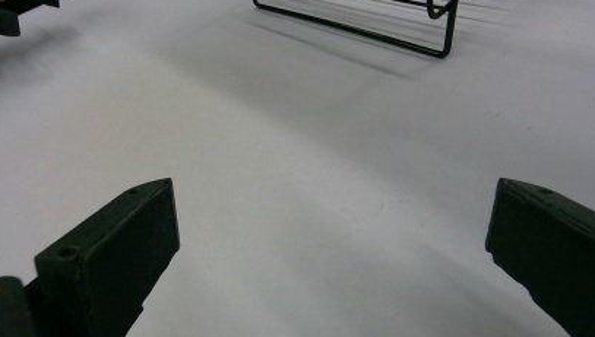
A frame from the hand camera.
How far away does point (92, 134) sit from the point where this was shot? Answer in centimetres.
23.3 centimetres
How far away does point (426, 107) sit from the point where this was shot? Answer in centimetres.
17.5 centimetres
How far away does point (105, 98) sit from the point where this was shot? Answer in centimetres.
26.4 centimetres
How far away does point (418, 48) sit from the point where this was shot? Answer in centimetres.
20.7 centimetres
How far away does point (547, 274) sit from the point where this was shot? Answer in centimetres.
7.1 centimetres
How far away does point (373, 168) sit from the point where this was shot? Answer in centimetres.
15.7 centimetres
